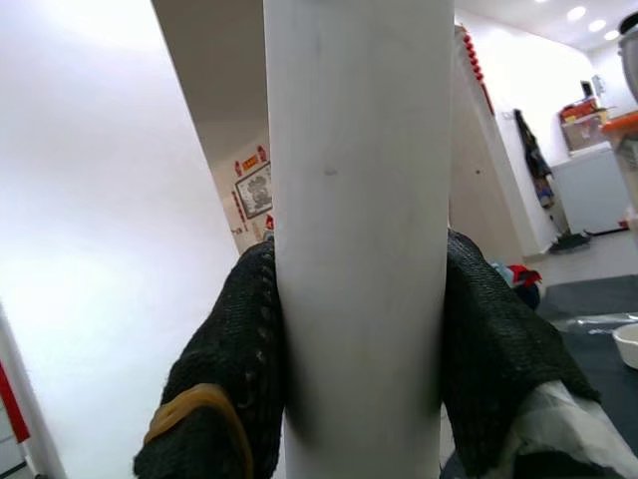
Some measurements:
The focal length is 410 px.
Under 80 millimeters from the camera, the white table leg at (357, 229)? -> yep
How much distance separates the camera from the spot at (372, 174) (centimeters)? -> Roughly 6.0 centimeters.
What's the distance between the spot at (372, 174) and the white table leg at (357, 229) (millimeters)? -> Looks like 9 millimeters.
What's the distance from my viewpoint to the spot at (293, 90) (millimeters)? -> It's 62 millimeters away.
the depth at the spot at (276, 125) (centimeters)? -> Close to 6.6 centimeters.
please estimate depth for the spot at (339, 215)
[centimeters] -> I'd say 6.2 centimeters.
